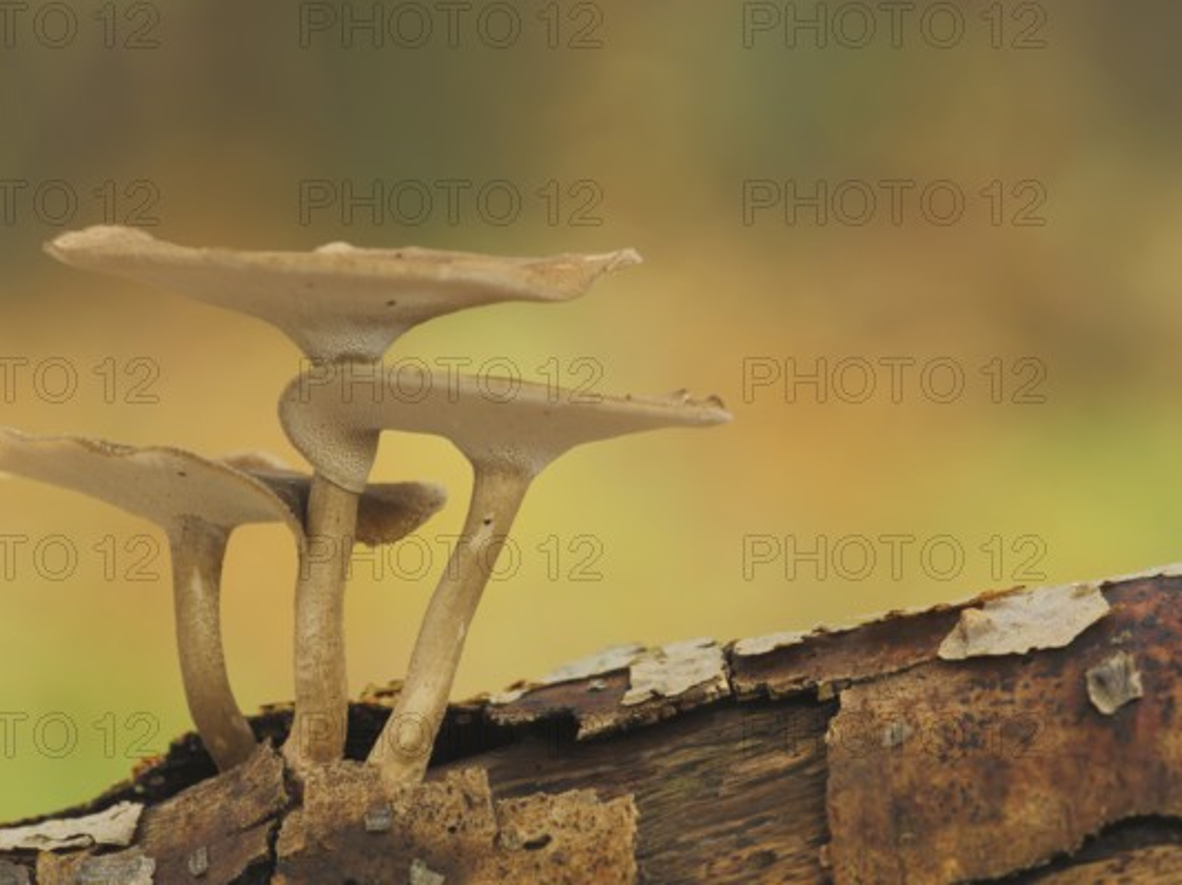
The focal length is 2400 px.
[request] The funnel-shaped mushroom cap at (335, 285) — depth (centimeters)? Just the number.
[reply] 17.3
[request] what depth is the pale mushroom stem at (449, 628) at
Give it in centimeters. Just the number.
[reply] 19.1
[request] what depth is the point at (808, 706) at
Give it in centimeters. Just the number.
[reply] 18.6
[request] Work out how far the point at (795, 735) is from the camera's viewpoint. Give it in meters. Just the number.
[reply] 0.185
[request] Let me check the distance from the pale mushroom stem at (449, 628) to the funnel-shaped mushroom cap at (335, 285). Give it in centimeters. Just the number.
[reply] 3.3
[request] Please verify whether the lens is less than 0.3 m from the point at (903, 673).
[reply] yes
